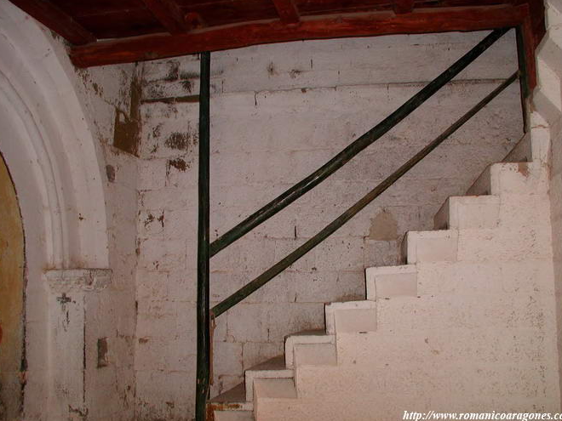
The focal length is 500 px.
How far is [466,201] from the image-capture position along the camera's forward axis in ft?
8.09

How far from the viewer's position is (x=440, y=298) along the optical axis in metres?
2.48

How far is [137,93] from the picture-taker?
144 inches

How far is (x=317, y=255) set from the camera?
3333 millimetres

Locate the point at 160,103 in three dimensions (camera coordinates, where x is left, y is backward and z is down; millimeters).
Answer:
(888, -3665, -791)

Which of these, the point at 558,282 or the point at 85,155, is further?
the point at 85,155

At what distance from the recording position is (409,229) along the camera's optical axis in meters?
3.25

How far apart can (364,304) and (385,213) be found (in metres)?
0.98

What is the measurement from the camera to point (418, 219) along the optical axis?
128 inches

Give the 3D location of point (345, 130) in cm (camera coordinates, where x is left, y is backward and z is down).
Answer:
(-44, -340, -55)

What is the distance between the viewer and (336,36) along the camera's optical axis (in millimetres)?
2976

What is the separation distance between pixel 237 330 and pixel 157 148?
1.42 meters

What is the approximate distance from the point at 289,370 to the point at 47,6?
7.87ft

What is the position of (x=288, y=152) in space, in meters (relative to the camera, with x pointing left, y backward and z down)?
(-0.05, -3.46, -0.40)

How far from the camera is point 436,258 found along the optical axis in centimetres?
249

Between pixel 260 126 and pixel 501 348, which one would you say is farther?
pixel 260 126

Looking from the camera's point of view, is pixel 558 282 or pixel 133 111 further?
pixel 133 111

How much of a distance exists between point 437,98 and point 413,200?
711 mm

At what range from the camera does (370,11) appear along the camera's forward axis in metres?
2.90

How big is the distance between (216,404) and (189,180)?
1.57 metres

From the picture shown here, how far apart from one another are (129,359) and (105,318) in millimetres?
419
